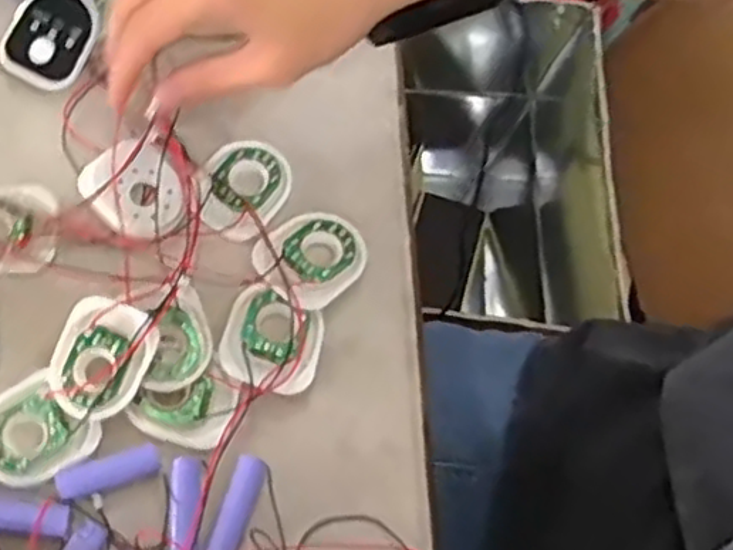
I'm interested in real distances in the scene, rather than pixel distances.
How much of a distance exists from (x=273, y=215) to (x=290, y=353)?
0.077 m

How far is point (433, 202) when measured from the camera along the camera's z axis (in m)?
1.243

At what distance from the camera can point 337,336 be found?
0.443 metres

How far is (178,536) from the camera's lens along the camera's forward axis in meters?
0.381

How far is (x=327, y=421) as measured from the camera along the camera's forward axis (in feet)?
1.389

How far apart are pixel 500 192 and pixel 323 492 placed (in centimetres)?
97.8

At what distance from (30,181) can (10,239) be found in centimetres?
3.7

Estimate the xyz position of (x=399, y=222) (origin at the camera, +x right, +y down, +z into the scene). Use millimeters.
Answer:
(16, -28, 470)

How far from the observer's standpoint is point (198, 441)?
405 millimetres

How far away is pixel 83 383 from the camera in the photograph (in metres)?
0.394

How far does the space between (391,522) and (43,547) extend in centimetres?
16.4

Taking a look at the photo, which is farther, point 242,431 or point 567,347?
point 567,347

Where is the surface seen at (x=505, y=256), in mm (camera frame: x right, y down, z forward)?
(186, -26, 1253)

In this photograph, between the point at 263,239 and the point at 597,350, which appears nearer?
the point at 263,239

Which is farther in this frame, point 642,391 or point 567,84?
point 567,84

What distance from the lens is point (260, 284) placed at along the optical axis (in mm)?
425

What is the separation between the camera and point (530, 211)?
124.7 cm

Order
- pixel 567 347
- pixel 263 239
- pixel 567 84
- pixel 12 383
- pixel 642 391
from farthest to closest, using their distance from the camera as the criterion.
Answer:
pixel 567 84, pixel 567 347, pixel 642 391, pixel 263 239, pixel 12 383

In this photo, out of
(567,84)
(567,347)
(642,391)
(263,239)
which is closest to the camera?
(263,239)

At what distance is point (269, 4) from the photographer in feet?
1.211

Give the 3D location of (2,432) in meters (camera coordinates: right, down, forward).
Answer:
(-0.176, 0.077, 0.385)

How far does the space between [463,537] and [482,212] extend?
2.612 ft
